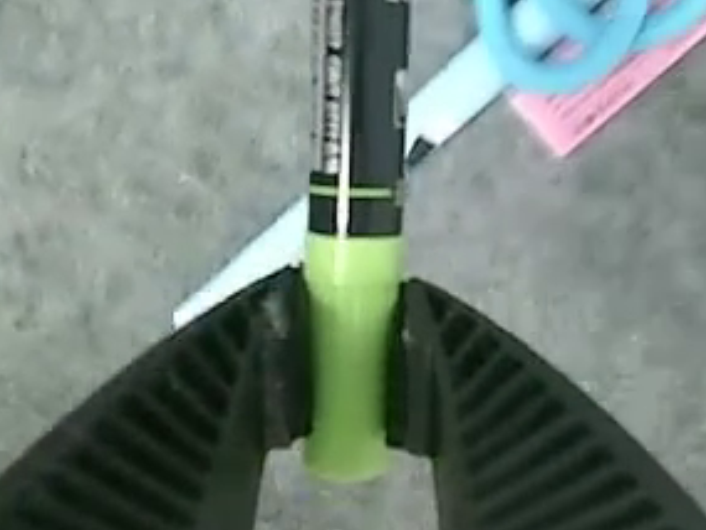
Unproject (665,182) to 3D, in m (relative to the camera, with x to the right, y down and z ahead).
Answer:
(0.067, -0.018, 0.237)

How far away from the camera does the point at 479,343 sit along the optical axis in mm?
121

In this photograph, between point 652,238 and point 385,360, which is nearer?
point 385,360

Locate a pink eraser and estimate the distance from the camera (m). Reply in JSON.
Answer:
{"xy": [672, 53], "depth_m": 0.221}

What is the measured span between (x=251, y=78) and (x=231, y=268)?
41 mm

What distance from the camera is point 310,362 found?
131 mm

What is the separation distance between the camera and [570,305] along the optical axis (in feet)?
0.807

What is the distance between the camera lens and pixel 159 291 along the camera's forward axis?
9.73 inches

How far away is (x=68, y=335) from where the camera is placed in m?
0.251

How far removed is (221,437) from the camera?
0.352ft

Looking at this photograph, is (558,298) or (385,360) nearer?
(385,360)

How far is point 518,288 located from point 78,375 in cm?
9.8

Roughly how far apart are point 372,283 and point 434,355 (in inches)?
0.50

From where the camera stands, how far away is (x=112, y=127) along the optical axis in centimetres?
23.7

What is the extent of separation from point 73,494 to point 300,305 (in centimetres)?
3.7

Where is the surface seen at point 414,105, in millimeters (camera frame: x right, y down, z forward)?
(13, -33, 230)

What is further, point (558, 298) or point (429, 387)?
point (558, 298)

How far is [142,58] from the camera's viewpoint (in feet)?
0.761
